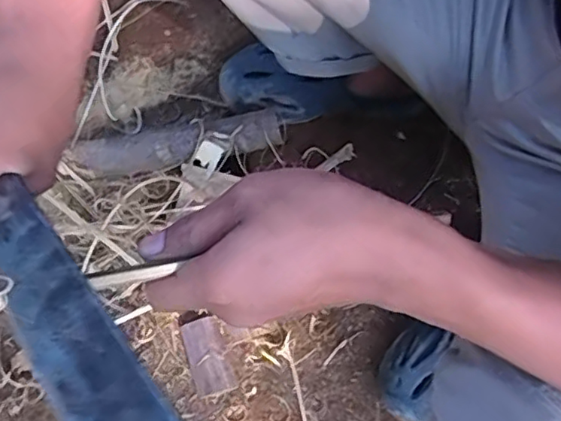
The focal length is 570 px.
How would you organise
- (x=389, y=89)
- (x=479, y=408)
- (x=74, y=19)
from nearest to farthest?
(x=74, y=19) → (x=479, y=408) → (x=389, y=89)

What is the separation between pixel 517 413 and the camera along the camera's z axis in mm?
313

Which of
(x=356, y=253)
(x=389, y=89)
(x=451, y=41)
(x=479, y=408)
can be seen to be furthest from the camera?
(x=389, y=89)

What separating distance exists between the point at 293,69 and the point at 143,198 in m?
0.244

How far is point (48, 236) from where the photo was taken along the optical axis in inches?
9.85

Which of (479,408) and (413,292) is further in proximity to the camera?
(479,408)

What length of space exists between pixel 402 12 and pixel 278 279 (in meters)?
0.304

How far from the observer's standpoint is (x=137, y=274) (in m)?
0.266

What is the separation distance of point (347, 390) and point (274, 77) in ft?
1.281

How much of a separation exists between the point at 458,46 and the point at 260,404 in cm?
45.8

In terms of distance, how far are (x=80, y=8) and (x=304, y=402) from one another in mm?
531

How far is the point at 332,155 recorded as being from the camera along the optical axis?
737mm

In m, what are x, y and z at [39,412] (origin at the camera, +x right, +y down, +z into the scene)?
(-0.289, 0.242, 0.682)

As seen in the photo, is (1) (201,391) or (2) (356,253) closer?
(2) (356,253)

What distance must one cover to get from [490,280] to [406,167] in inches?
18.93

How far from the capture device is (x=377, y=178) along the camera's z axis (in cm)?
72.9

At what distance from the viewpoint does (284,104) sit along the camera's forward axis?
698 mm

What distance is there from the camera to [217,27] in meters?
0.759

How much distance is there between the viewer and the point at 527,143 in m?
0.464

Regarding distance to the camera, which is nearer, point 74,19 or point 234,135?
point 74,19

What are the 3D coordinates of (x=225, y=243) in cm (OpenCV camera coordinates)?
(-2.5, 1.5, 25.8)

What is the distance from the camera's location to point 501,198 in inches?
19.10

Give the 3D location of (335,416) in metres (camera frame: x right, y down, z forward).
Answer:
(0.066, 0.247, 0.684)
